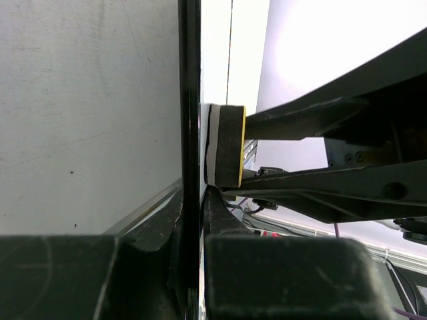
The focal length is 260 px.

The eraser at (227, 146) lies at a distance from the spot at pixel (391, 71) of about 81 millimetres.
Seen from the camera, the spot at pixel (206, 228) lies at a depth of 87 millimetres.
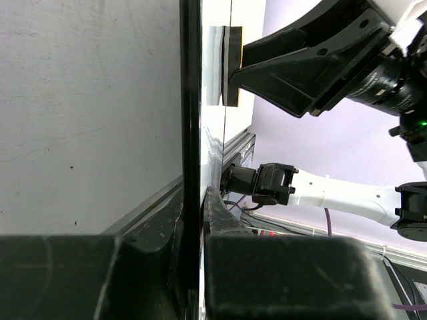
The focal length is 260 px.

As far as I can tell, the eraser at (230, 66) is 234 millimetres from the camera.
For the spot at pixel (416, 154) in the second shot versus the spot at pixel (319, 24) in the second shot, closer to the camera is the spot at pixel (319, 24) in the second shot.
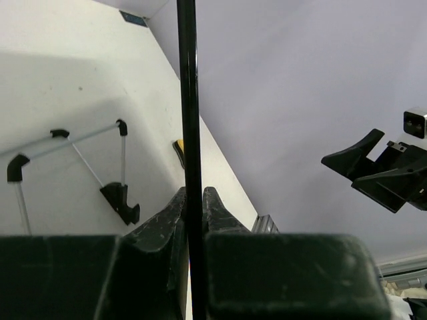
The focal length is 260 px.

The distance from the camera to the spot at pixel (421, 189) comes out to 417 millimetres.
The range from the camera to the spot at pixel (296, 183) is 827 millimetres.
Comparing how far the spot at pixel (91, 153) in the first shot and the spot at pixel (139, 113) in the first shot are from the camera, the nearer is the spot at pixel (91, 153) in the first shot.
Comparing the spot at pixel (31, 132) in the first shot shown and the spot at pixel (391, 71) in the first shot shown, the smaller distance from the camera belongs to the spot at pixel (391, 71) in the first shot shown.
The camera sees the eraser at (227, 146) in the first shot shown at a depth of 118 millimetres.
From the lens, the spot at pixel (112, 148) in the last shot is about 450 millimetres away.
